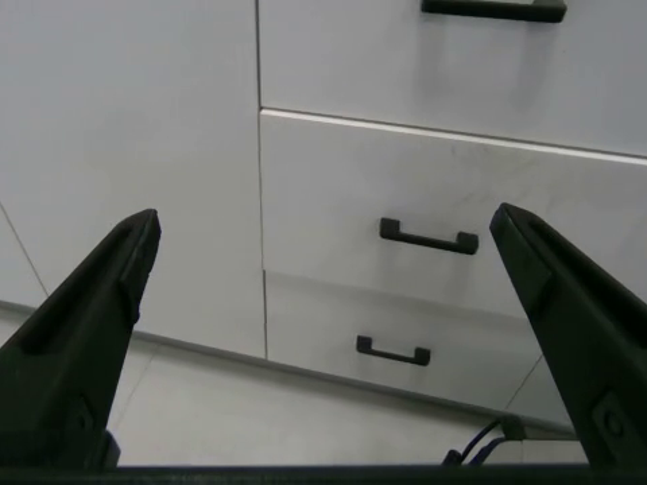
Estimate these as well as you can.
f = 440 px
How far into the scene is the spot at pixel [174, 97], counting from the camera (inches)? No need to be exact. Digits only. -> 18
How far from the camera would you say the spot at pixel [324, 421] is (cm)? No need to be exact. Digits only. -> 73
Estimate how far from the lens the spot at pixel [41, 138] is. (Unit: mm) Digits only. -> 515
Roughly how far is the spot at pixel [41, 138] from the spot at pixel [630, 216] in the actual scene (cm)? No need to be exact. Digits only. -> 64
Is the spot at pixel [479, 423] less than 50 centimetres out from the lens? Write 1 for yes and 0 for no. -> 0
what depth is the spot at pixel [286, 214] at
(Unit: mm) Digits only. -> 506
